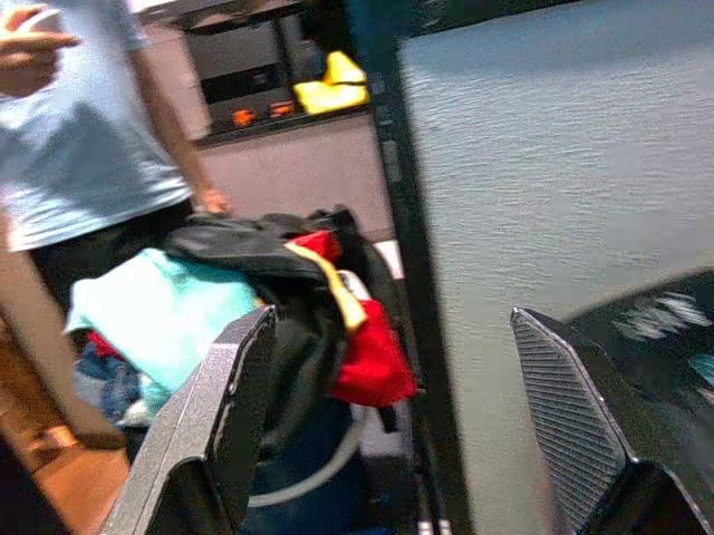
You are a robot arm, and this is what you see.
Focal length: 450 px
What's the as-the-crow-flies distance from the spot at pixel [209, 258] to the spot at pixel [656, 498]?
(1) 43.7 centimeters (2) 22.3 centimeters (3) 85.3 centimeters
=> (1) 43.7 centimeters
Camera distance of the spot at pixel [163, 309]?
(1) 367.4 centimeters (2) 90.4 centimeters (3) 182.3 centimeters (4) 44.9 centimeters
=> (4) 44.9 centimeters
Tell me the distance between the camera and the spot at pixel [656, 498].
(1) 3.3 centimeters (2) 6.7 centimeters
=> (2) 6.7 centimeters
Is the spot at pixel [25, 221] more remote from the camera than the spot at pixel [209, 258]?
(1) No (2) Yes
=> (2) Yes
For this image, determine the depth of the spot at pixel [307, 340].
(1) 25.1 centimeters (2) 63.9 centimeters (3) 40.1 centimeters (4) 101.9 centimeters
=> (3) 40.1 centimeters
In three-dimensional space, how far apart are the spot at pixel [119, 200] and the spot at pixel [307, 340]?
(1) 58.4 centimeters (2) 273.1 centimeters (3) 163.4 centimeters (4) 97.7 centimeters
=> (1) 58.4 centimeters
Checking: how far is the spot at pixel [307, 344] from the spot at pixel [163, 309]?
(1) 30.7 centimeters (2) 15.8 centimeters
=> (2) 15.8 centimeters
